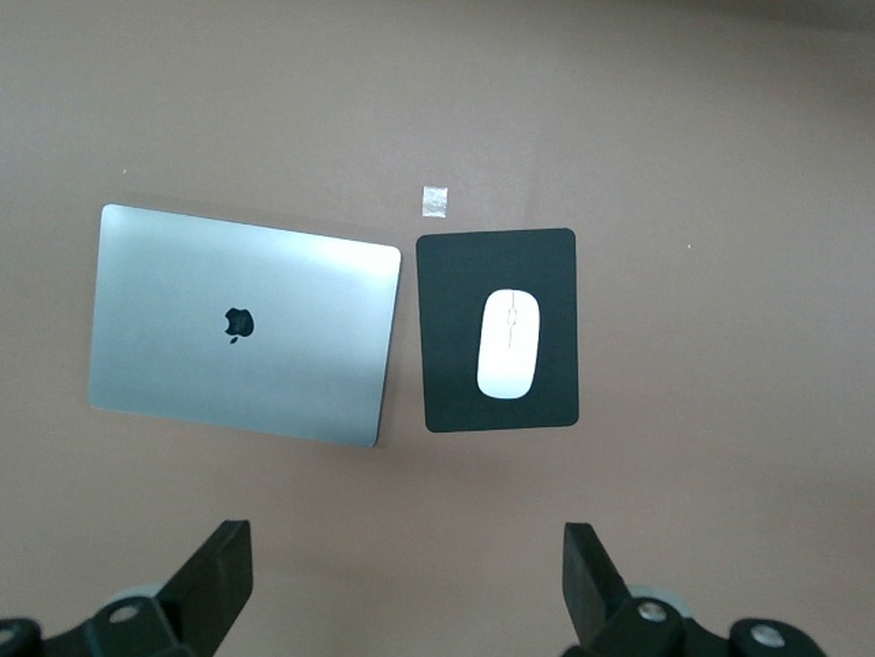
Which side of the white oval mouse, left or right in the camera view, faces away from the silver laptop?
right
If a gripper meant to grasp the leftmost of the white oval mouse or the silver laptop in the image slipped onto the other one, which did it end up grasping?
the white oval mouse
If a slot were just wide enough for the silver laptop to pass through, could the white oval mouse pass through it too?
yes
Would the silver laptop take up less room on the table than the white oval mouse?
no
